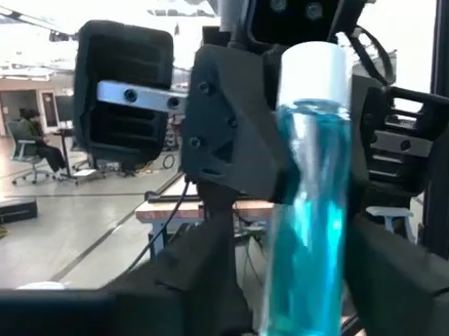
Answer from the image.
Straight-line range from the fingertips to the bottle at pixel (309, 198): 0.021 m.
